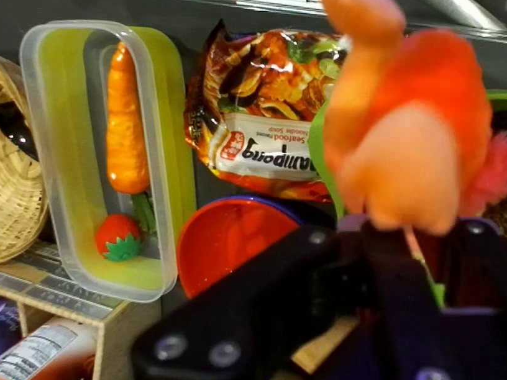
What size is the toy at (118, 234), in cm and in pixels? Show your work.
Physical span ≈ 4.4 cm
Endpoints: (118, 214), (118, 261)
Span in pixels = 261 - 214 = 47 px
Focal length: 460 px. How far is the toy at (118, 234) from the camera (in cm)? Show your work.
Depth = focal length * physical span / span in pixels = 460 * 4.4 / 47 = 43.1 cm
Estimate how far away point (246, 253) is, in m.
0.422
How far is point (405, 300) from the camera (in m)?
0.091
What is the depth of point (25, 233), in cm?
45.4
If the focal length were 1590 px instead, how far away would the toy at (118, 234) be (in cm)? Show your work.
Depth = focal length * physical span / span in pixels = 1590 * 4.4 / 47 = 148.9 cm
